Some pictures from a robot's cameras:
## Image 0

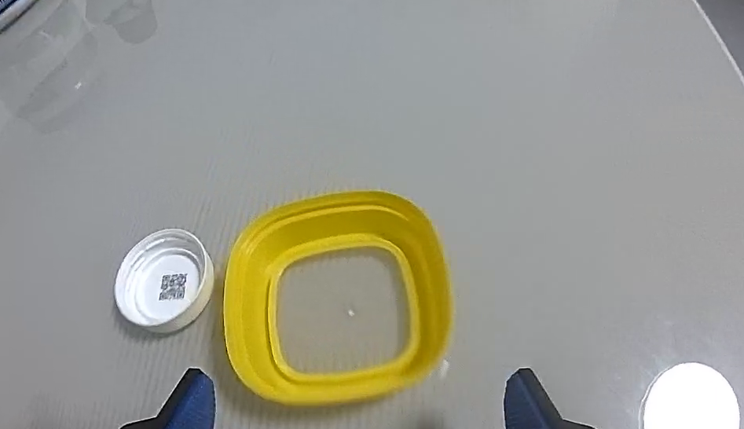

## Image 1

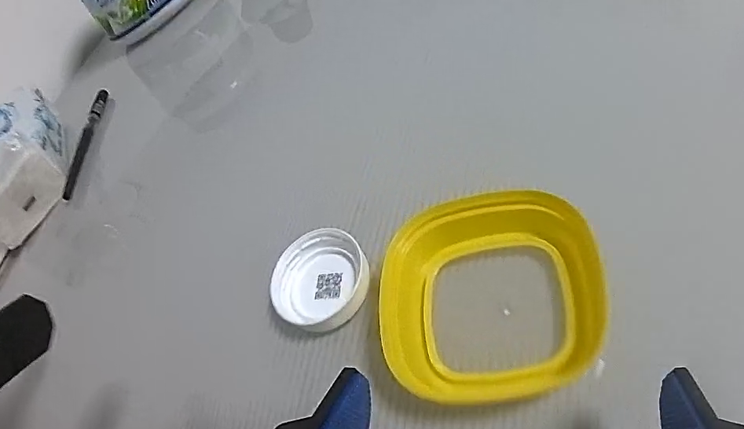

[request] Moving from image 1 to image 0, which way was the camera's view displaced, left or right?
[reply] right
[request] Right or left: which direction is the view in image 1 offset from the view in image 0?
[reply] left
